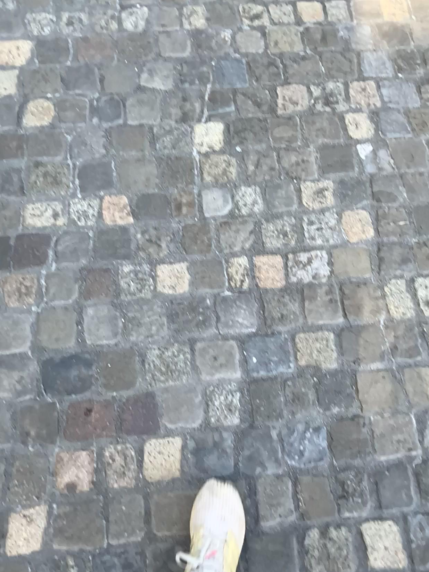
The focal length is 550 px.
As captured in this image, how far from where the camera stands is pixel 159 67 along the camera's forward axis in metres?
1.59

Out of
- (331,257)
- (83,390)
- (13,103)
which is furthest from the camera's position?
(13,103)

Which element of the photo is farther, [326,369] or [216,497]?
[326,369]

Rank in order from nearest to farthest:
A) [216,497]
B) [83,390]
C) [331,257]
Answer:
[216,497], [83,390], [331,257]

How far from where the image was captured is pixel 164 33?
1.63m

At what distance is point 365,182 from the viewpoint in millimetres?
1485

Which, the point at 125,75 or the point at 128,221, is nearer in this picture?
the point at 128,221

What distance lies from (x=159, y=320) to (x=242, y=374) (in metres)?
0.23

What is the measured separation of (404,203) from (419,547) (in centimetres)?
83

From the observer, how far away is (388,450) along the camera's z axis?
121 centimetres

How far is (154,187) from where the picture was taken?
1447 millimetres

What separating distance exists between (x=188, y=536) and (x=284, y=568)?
0.21 metres

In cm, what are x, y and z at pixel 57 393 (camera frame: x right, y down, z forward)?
(-35, 24, 123)

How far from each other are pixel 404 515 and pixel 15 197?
118cm

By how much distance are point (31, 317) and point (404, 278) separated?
91 centimetres

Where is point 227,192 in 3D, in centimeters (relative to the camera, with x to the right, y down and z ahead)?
(3, -24, 145)

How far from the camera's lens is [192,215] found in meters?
1.42

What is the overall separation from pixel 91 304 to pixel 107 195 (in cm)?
30

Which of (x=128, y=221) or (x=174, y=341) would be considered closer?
(x=174, y=341)

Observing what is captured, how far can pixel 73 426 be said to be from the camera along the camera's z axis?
1.20 meters

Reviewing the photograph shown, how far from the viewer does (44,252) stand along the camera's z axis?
1.35 m

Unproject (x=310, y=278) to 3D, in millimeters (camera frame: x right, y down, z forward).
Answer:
(237, -18, 1370)

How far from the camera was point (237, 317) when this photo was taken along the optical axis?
132 centimetres
